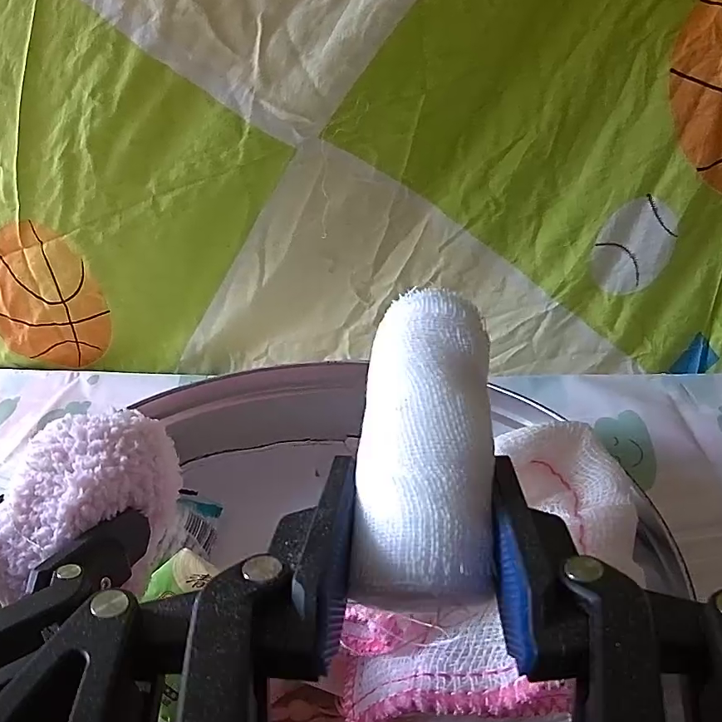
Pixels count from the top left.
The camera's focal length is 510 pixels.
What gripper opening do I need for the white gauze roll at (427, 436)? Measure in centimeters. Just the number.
2.9
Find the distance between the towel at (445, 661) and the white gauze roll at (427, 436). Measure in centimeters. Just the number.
6.6
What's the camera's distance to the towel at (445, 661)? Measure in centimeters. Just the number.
11.5
